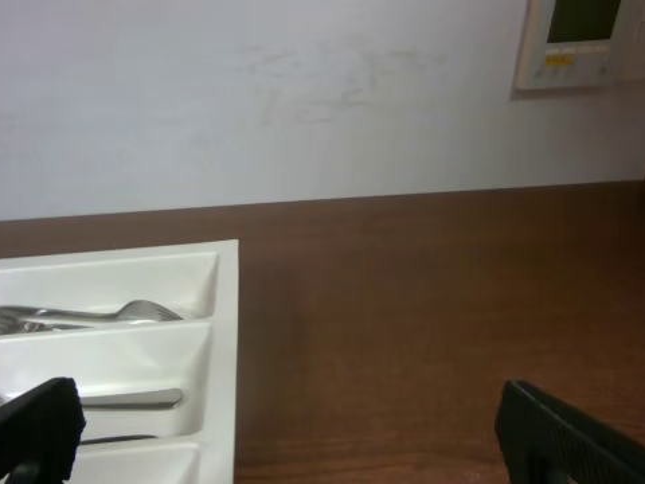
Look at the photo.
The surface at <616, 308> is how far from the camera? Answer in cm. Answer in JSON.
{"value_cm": 41.0}
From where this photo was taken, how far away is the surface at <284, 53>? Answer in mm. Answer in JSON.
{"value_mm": 532}
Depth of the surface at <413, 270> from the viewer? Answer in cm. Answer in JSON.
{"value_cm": 46.4}
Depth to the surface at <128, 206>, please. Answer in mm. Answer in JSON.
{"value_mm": 604}
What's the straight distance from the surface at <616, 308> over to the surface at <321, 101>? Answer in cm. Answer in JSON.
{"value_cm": 38.8}
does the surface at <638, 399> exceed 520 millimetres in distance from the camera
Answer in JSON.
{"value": false}
